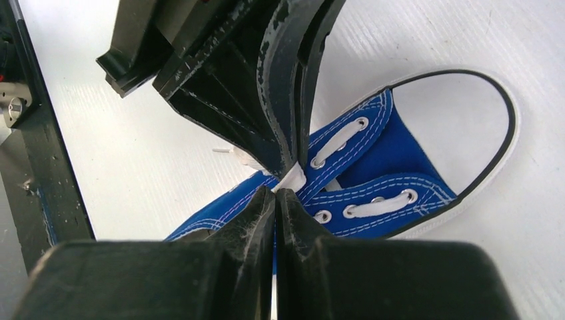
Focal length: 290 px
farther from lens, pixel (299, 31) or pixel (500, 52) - pixel (500, 52)
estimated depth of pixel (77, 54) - 13.5 inches
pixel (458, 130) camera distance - 5.9 inches
